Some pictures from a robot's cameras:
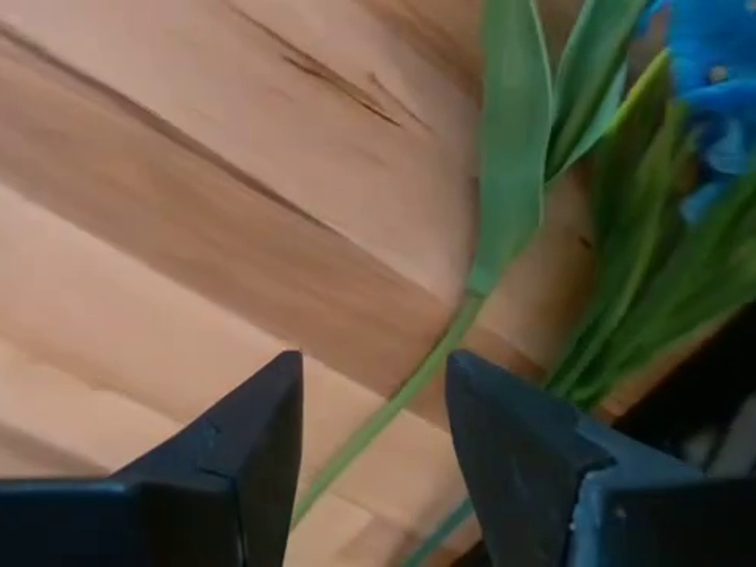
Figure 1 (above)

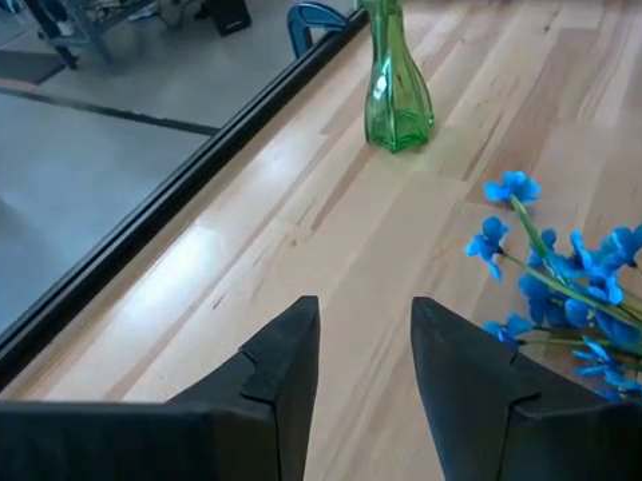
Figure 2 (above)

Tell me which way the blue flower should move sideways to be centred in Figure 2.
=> Left.
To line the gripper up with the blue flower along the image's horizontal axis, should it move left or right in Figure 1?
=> Right.
